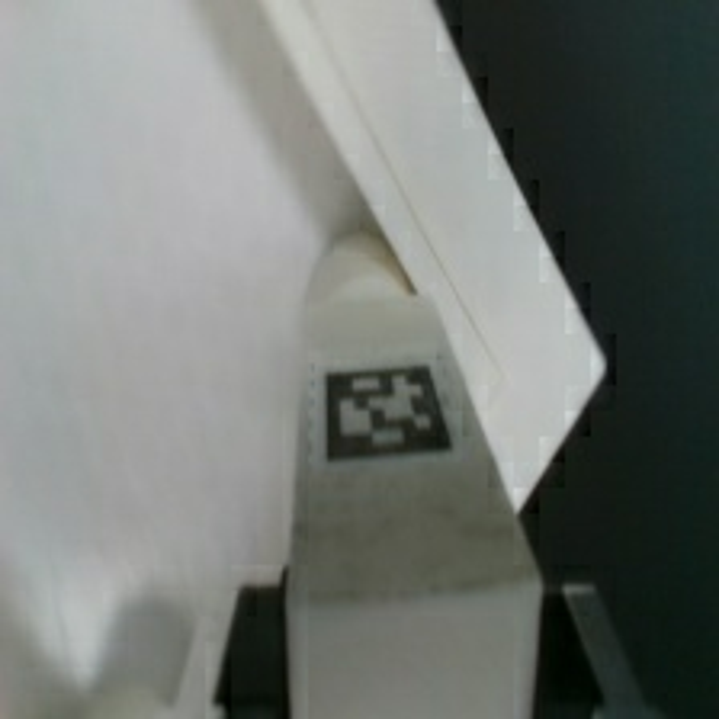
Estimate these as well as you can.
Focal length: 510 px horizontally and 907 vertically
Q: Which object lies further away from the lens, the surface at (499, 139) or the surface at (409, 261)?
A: The surface at (499, 139).
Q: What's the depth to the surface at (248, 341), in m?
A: 0.150 m.
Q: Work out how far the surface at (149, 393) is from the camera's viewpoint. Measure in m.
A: 0.150 m.
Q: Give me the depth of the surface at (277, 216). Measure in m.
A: 0.144 m.
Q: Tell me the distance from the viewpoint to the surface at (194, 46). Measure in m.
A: 0.133 m.
